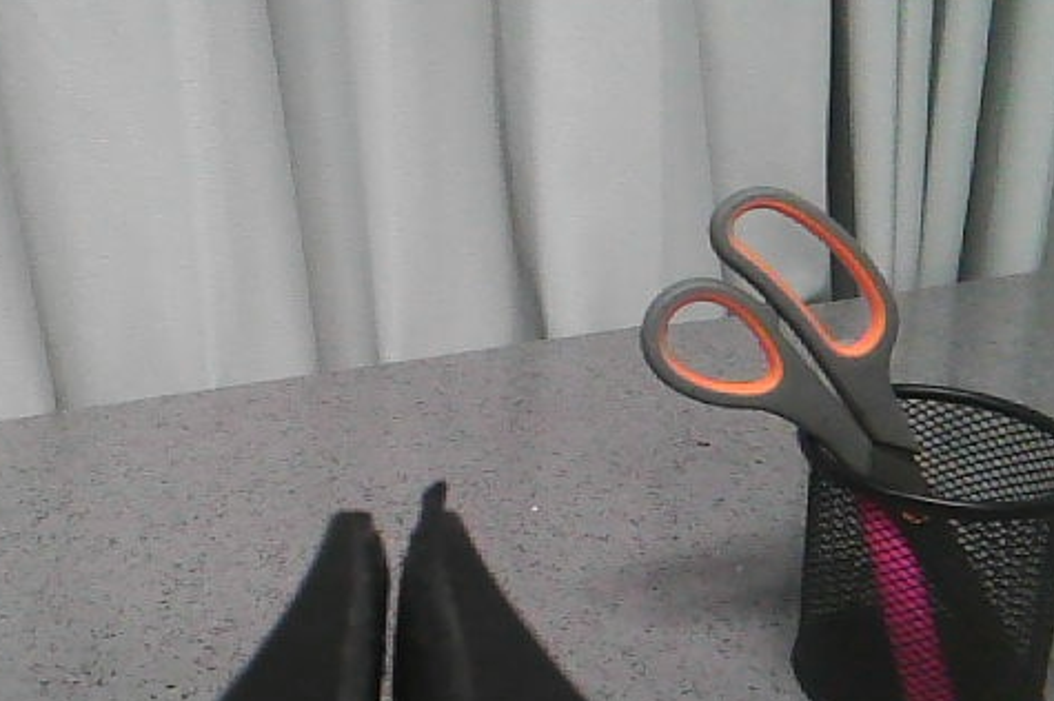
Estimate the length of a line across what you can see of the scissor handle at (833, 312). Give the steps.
Actual span ~ 3.2 cm
Opposite edges: (802, 339), (880, 273)
Apparent span = sqrt((880 - 802)**2 + (339 - 273)**2) = 102 px
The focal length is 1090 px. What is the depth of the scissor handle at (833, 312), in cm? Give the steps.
Depth = focal length * actual span / apparent span = 1090 * 3.2 / 102 = 34.2 cm
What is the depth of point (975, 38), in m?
0.760
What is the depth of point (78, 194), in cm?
63.8
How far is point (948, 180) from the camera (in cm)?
79.2
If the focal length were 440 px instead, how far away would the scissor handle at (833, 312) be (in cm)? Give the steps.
Depth = focal length * actual span / apparent span = 440 * 3.2 / 102 = 13.8 cm
